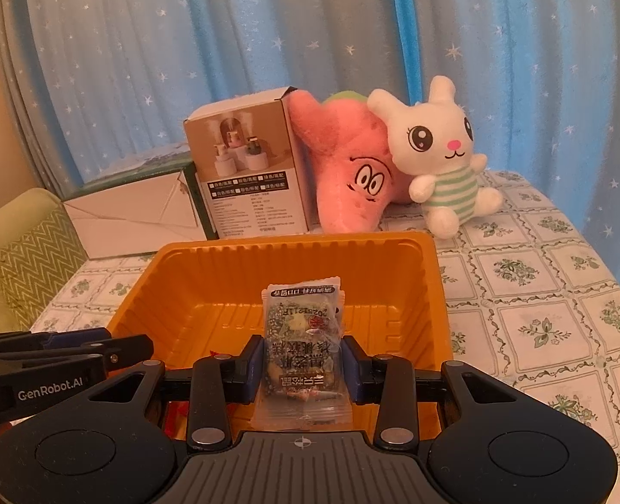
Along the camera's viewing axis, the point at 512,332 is 24.2 cm out.
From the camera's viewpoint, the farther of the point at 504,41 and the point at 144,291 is the point at 504,41.
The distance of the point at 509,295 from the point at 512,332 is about 4.8 cm.
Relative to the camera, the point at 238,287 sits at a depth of 32.2 cm.
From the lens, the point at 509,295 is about 27.7 cm away.
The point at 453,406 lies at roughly 6.9 cm from the camera.
